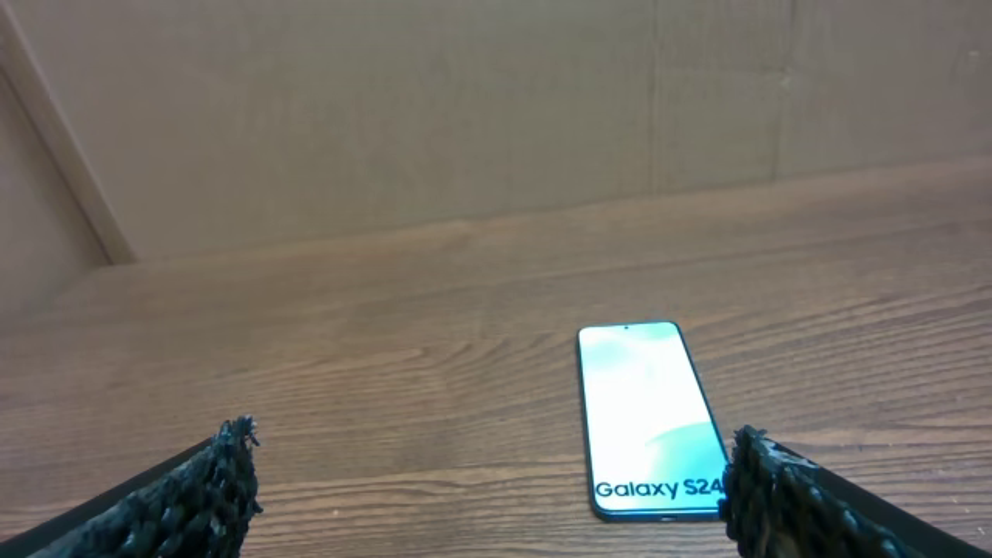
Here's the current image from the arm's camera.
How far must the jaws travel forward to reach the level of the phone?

roughly 5.4 inches

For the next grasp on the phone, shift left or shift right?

right

